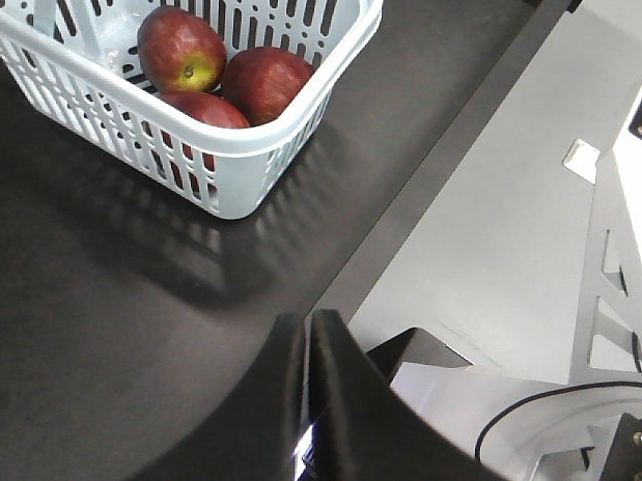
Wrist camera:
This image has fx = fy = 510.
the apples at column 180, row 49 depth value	40.7 cm
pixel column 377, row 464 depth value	6.4 cm
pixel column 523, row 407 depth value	51.5 cm
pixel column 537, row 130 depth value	148.3 cm
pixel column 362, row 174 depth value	46.2 cm
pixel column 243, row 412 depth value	7.7 cm
